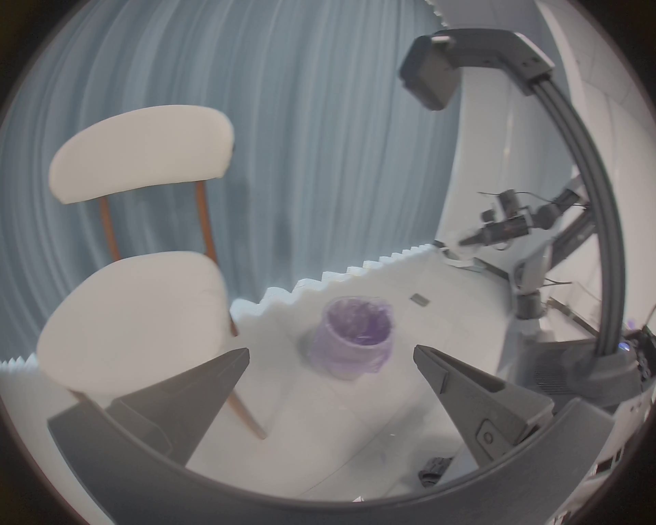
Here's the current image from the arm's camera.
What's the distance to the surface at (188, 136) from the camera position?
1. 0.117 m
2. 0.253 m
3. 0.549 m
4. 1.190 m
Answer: 2
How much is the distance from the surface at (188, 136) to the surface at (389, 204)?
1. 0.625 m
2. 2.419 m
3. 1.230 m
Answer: 3
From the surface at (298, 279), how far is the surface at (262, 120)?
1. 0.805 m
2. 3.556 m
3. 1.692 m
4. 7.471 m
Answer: 1
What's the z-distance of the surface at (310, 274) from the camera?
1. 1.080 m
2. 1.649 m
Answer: 1
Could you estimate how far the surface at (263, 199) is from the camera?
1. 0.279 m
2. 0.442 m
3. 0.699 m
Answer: 3
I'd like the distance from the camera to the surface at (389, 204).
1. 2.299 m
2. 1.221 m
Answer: 2
